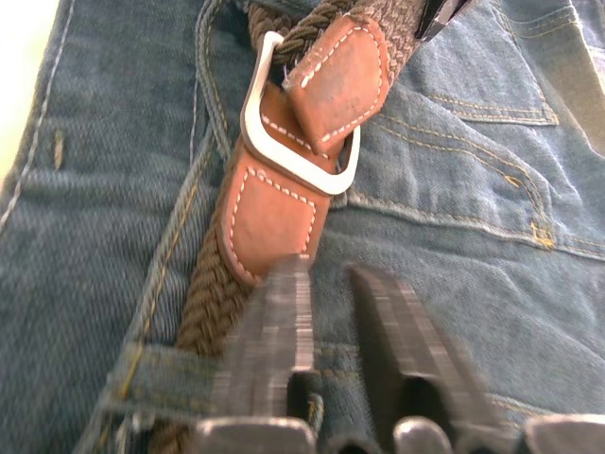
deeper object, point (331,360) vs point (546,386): point (546,386)
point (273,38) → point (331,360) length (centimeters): 9.4
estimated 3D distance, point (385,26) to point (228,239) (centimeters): 7.8
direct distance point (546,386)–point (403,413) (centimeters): 11.8
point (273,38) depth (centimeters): 10.7
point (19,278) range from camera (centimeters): 8.1
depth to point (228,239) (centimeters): 9.2
